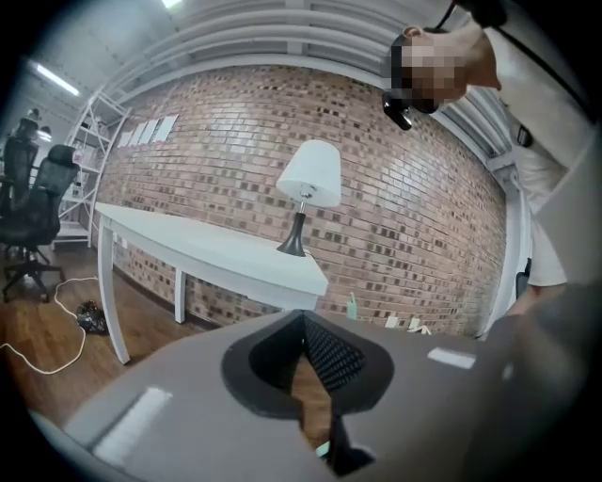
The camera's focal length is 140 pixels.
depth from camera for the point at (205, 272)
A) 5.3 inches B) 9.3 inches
B
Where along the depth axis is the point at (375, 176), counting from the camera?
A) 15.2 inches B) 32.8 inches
B
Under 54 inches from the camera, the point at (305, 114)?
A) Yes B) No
A
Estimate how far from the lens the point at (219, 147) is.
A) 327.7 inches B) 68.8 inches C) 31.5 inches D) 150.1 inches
C
